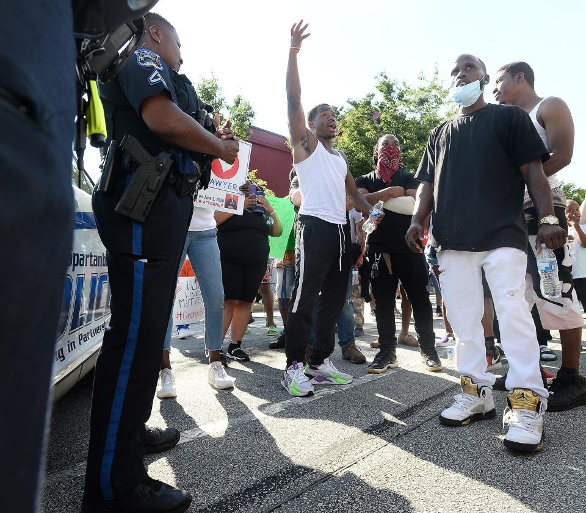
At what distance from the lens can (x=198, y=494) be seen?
6.02 feet

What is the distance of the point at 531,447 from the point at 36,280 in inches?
90.3

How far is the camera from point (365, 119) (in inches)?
918

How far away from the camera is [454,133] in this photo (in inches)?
116

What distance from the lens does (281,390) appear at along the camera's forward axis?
3447 mm

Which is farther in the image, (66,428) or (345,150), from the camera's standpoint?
(345,150)

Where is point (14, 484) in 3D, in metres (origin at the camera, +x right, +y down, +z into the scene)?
(-0.33, 0.27, 0.55)

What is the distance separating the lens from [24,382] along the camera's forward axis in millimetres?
578

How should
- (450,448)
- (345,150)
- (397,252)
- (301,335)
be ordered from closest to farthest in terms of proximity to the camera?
(450,448)
(301,335)
(397,252)
(345,150)

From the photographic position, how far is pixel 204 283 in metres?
3.57

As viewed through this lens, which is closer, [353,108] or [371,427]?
[371,427]

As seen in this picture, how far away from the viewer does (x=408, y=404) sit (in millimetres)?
3010

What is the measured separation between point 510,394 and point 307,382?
1372 millimetres

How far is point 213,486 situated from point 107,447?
49 centimetres

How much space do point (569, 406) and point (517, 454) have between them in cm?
97

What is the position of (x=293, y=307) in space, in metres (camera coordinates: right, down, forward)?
(0.01, 0.39, 3.48)

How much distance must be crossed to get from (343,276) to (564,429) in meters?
1.90

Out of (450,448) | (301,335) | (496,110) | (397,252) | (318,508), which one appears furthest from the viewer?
(397,252)

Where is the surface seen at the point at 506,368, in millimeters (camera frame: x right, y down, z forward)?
(1944, 1018, 4227)

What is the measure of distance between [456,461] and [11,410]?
6.62 ft

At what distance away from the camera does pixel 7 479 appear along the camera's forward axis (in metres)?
0.54

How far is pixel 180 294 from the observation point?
5.04 metres

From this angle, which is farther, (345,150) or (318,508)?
(345,150)
